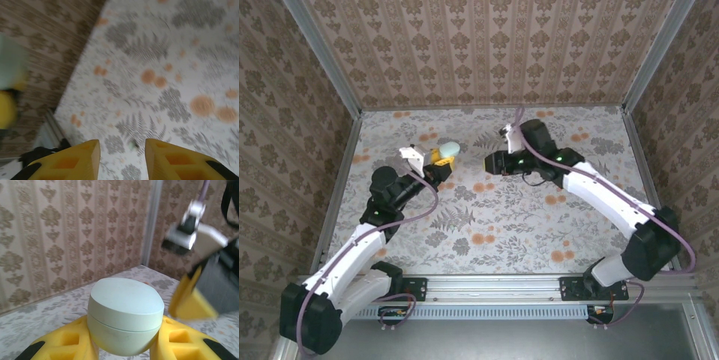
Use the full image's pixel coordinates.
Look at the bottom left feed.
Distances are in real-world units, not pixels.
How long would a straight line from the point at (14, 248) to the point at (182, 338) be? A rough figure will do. 54 cm.
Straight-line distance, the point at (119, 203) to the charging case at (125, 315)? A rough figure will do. 70 cm.
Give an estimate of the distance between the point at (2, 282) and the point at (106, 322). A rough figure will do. 55 cm.
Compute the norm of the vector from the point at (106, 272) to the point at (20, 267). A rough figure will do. 40 cm.
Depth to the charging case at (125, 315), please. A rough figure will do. 6 cm.
